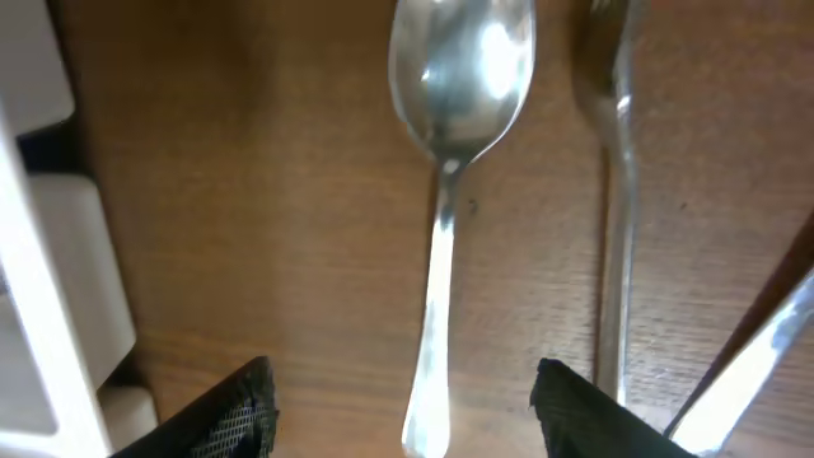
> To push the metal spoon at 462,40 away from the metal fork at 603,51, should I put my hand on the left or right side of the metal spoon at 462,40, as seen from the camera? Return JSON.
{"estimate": "right"}
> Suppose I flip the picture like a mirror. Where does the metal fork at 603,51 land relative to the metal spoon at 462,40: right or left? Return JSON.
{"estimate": "left"}
